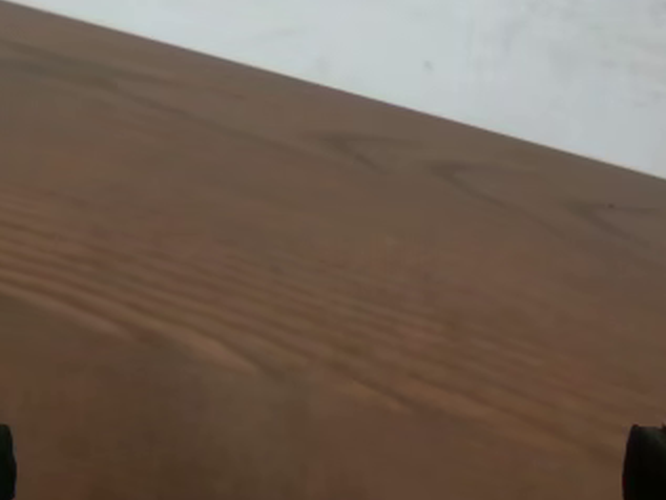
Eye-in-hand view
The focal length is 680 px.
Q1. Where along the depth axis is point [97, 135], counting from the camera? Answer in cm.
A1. 44.8

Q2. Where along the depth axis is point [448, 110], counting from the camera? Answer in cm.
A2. 60.4

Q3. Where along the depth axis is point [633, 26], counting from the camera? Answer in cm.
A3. 54.6

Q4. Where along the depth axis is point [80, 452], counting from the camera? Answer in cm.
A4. 26.4

